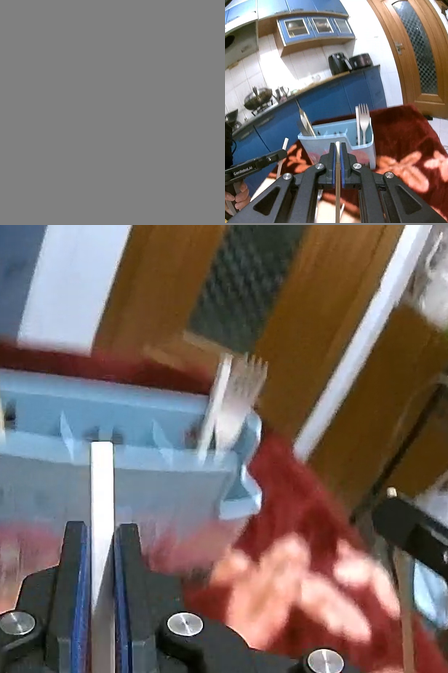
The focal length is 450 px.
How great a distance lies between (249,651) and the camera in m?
0.077

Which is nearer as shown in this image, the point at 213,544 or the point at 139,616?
the point at 139,616

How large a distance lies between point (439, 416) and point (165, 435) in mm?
505

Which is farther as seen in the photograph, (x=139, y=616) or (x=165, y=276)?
(x=165, y=276)

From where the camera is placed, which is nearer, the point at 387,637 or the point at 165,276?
the point at 387,637

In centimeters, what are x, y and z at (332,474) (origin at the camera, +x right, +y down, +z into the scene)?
(34.9, 8.1, 140.4)

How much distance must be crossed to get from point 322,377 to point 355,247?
48.8 centimetres

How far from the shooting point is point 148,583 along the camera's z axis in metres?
0.095

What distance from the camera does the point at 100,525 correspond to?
4.64 inches

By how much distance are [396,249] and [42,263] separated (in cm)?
128.2

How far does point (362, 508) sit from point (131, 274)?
1145 millimetres

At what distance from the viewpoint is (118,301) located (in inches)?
59.56

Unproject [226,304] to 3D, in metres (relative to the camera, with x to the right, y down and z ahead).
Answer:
(0.023, -0.503, 1.526)

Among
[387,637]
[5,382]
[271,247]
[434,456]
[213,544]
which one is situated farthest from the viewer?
[271,247]

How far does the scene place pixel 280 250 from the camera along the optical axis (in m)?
1.429

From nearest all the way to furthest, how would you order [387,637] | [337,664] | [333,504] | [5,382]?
[337,664] → [5,382] → [387,637] → [333,504]

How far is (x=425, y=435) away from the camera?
0.763 metres

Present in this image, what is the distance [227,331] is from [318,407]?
45.1cm

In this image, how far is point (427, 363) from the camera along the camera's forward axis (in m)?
1.079

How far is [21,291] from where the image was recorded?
140.0 cm

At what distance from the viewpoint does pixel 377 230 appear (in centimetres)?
136.2

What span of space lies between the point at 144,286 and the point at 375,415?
2.913 feet

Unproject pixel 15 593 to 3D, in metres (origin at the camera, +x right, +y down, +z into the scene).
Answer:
(-0.111, 0.082, 0.220)
